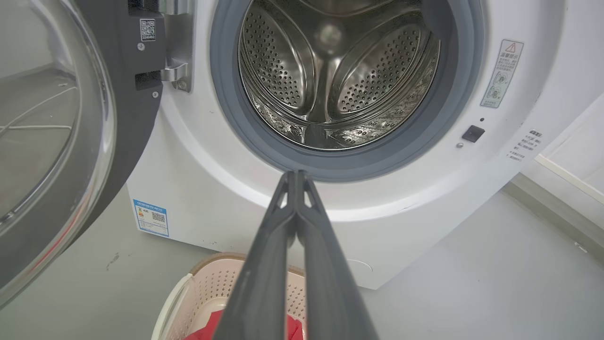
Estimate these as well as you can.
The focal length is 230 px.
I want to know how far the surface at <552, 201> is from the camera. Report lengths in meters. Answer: Roughly 1.325 m.
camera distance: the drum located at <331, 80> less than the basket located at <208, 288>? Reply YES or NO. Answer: NO
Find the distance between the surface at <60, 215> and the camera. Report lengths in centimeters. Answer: Approximately 19.3 cm.
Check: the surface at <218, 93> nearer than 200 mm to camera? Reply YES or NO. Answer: NO
